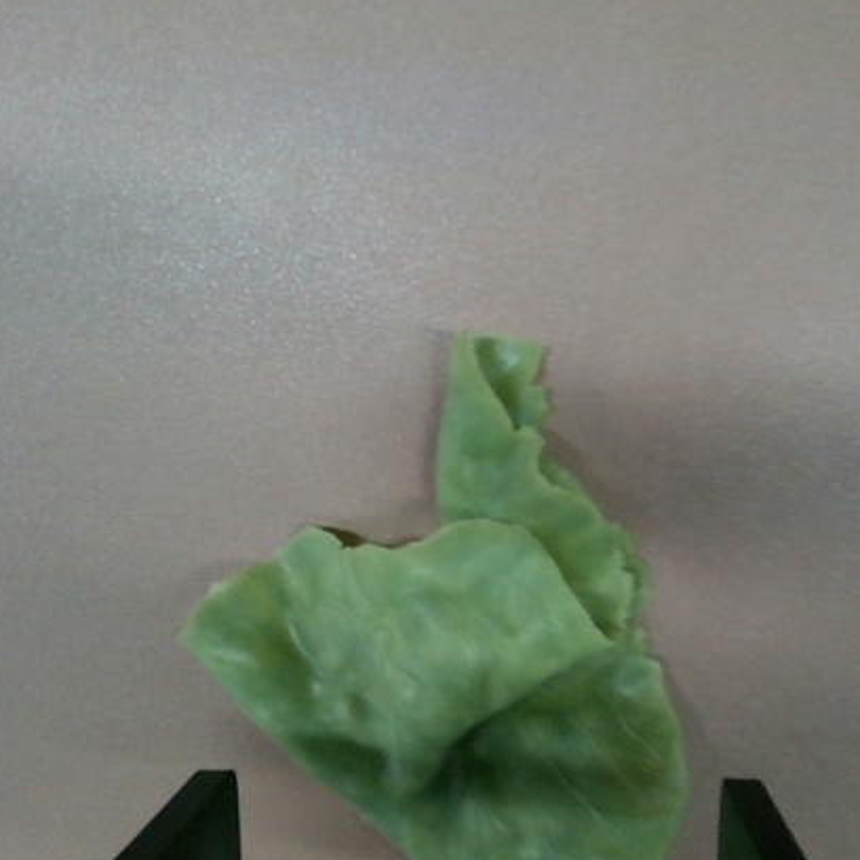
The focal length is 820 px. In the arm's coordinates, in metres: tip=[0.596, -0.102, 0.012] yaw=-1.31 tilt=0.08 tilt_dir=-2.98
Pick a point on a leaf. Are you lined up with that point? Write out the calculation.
Leaf: at (483, 721)
Spot straight below the gripper: (482, 803)
Gap right in the image ≈ 0.001 m
Gap up in the image ≈ 0.017 m
Image right, in the arm's axes = (cos(yaw), sin(yaw)) = (cos(-1.31), sin(-1.31)) = (0.258, -0.966)
Image up, in the arm's axes = (-sin(yaw), cos(yaw)) = (0.966, 0.258)
Move = gap right · image right + gap up · image up = 0.001 · (0.258, -0.966) + 0.017 · (0.966, 0.258) = (0.017, 0.003) m
New position = tip + move = (0.596, -0.102) + (0.017, 0.003) = (0.613, -0.099) m
Length of the move = √(0.017² + 0.003²) = 0.017 m
Lined up (within 0.02 m)? 0.017 < 0.02, so yes
